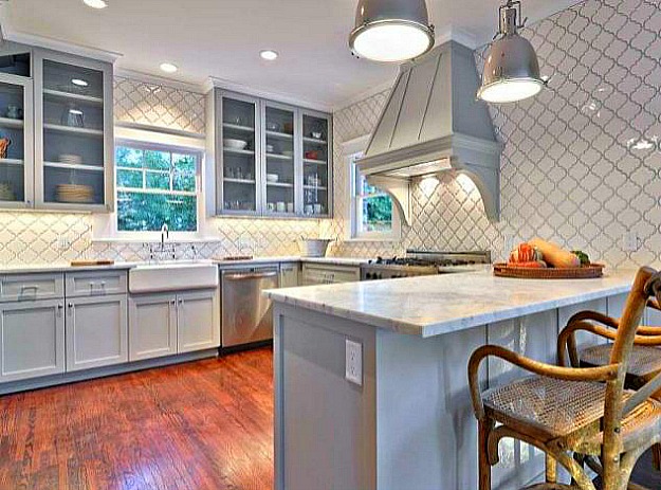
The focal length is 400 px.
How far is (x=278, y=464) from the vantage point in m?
1.57

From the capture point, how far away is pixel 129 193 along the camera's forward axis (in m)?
4.04

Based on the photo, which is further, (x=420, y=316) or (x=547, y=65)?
(x=547, y=65)

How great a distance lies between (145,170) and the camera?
13.6ft

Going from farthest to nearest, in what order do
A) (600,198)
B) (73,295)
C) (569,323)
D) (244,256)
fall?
(244,256) > (73,295) > (600,198) > (569,323)

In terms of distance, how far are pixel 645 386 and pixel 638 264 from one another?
1.71m

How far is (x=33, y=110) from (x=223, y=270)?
2067 millimetres

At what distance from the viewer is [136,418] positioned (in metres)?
2.54

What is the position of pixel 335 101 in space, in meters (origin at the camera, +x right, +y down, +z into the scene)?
(0.06, -1.73, 4.79)

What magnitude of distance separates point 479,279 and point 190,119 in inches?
141

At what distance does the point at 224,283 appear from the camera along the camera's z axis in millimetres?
3941

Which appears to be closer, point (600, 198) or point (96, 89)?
point (600, 198)

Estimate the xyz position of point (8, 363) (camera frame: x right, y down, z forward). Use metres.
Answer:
(-2.39, 0.88, 2.95)

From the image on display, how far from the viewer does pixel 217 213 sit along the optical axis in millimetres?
4250

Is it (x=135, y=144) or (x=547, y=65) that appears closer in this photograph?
(x=547, y=65)

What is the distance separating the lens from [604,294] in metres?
1.57

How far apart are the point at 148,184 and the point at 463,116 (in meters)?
3.15

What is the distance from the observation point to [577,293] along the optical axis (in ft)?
4.84

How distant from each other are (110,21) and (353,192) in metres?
2.83

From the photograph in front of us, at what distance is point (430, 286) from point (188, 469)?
149 centimetres

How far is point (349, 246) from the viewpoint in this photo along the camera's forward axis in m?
4.80

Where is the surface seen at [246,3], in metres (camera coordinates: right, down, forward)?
(-0.58, -1.68, 2.78)

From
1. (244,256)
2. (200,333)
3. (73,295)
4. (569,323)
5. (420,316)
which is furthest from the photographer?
(244,256)
